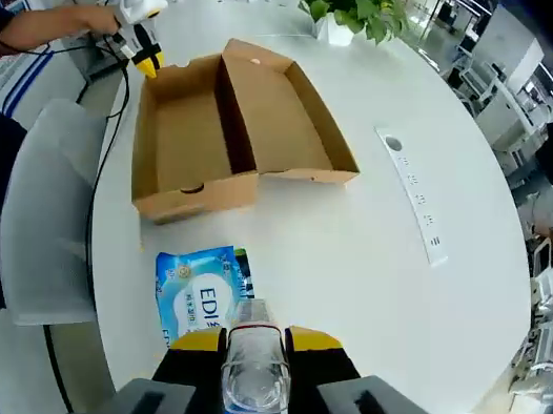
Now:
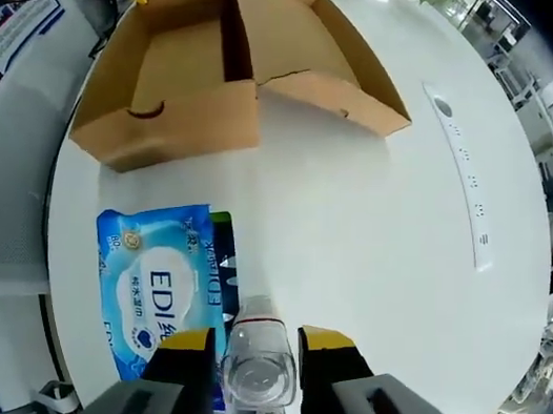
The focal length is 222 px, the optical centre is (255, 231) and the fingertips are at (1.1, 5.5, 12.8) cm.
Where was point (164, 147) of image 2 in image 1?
[198, 209]
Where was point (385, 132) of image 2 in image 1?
[344, 180]
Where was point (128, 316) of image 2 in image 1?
[183, 322]
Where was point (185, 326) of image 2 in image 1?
[225, 321]
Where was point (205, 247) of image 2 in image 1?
[236, 270]
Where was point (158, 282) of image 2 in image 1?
[206, 295]
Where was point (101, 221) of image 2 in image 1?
[159, 260]
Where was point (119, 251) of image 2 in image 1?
[173, 280]
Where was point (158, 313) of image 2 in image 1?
[206, 316]
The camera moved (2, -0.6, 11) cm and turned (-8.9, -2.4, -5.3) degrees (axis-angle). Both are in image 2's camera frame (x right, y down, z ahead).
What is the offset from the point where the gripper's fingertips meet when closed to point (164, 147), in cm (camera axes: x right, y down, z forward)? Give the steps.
Match in image 1: (198, 209)
Lens distortion: too large to triangulate
Depth by eye ≈ 17.8 cm
Right of the camera ≈ -8.2 cm
Down from the camera ≈ -7.6 cm
From the fingertips = (right, down, depth) − fingertips = (-8.2, -7.6, 17.8) − (1.1, 5.5, 12.8) = (-9.3, -13.1, 5.0) cm
Is that point where the fingertips would close? no
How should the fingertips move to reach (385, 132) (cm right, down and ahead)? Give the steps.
Match in image 1: (344, 180)
Lens distortion: too large to triangulate
Depth by eye ≈ 17.9 cm
Right of the camera ≈ 13.2 cm
Down from the camera ≈ -10.1 cm
From the fingertips = (right, down, depth) − fingertips = (13.2, -10.1, 17.9) − (1.1, 5.5, 12.8) = (12.1, -15.6, 5.1) cm
Is that point where the fingertips would close? no
